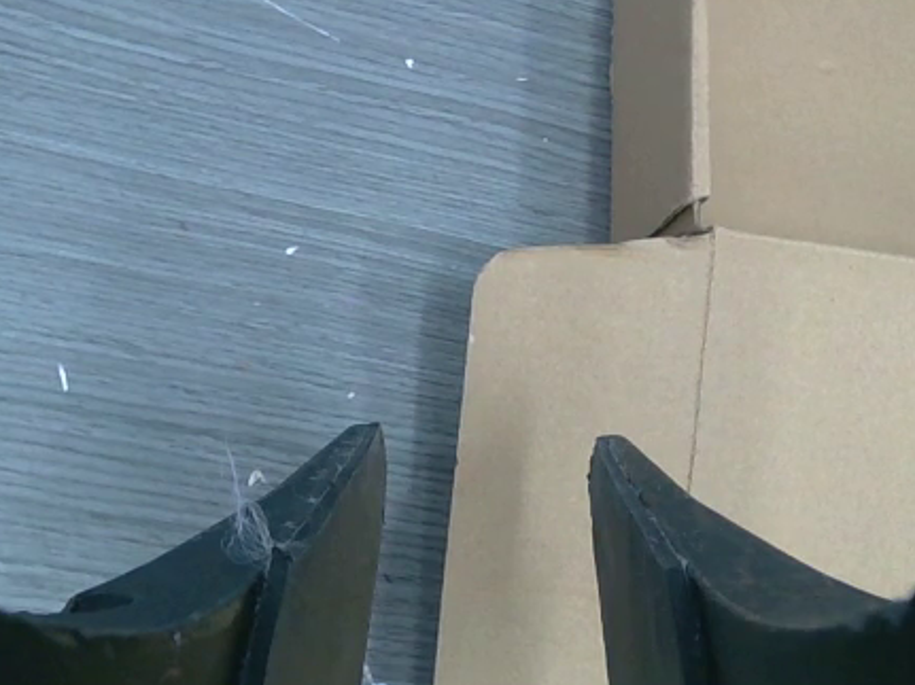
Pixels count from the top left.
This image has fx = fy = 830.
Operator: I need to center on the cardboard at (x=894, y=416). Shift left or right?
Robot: Right, I think.
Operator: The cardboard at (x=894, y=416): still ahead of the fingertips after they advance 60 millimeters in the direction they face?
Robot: No
